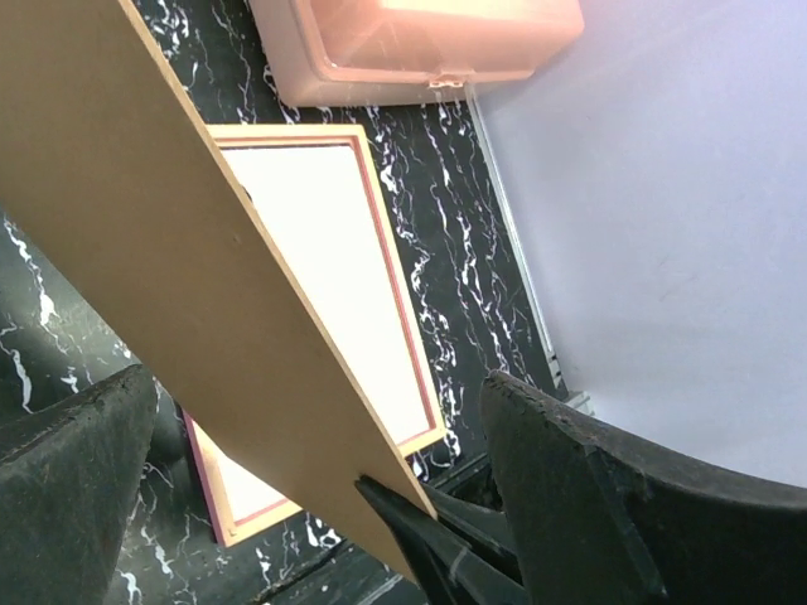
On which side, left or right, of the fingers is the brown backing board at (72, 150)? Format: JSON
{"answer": "left"}

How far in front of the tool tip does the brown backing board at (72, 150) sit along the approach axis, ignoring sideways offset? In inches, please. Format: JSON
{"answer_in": 4}

